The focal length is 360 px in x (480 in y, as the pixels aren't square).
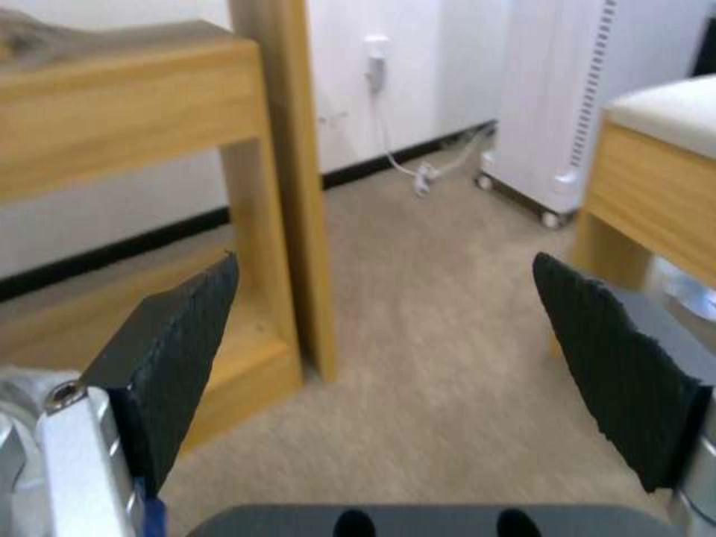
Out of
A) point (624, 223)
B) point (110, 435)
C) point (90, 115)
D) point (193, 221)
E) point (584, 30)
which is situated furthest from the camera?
point (193, 221)

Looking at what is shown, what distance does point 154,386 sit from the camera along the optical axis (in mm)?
78

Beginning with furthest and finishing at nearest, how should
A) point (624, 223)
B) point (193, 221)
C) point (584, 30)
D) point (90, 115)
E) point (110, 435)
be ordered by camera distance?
point (193, 221)
point (584, 30)
point (624, 223)
point (90, 115)
point (110, 435)

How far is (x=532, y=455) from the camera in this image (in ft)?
2.131

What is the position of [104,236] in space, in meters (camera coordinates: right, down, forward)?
(-0.783, -0.076, 1.097)

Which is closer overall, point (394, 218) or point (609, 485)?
point (609, 485)

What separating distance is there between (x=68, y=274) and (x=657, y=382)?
1369 millimetres

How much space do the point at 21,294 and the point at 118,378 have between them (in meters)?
1.329

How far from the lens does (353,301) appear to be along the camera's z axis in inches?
37.29

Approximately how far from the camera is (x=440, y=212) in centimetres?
125.7

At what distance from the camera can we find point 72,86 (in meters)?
0.396

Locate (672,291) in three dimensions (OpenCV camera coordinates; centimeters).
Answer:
(77.8, 4.0, 89.3)

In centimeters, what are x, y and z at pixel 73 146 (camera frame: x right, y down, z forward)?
(-33.6, -10.8, 41.8)

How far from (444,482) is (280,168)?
0.505m

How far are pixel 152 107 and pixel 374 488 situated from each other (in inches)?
21.46

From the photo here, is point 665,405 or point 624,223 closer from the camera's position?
point 665,405

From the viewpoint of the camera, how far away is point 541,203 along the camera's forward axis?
1194mm

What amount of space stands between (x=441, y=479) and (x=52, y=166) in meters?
0.651

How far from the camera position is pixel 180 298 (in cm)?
9.6

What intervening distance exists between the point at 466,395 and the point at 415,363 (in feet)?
0.390

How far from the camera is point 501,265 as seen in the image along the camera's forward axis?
3.406 ft

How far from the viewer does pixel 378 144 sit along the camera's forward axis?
149.2 centimetres

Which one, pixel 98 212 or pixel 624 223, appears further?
pixel 98 212
